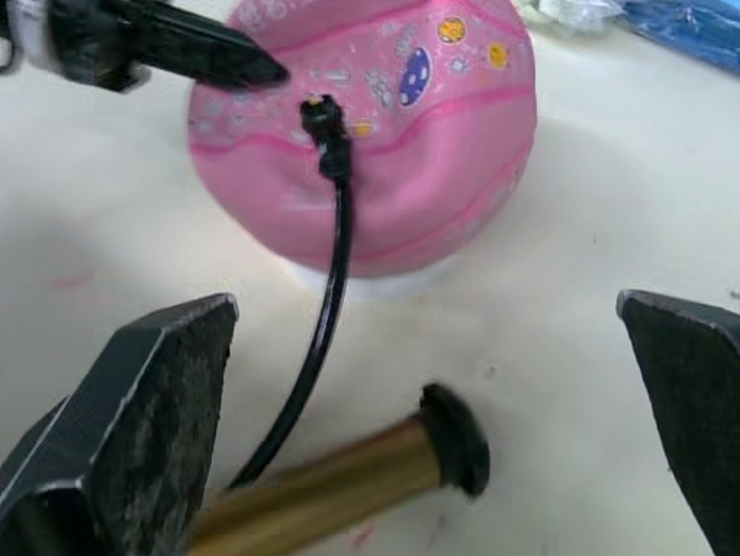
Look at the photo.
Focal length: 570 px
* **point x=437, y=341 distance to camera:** 11 inches
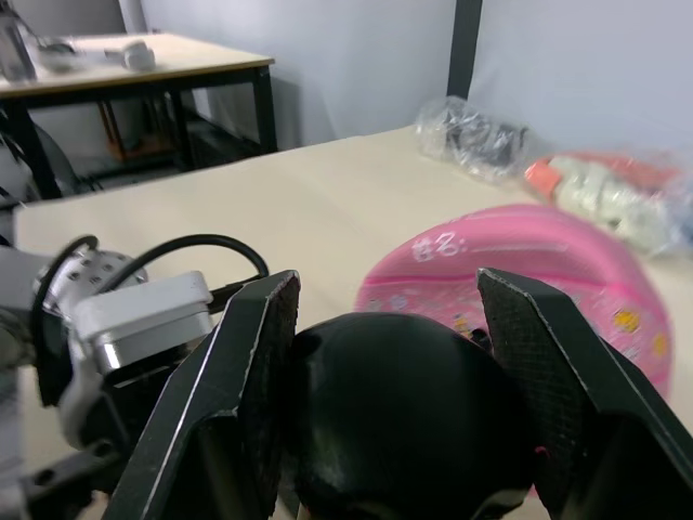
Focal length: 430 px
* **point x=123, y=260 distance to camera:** 9 inches
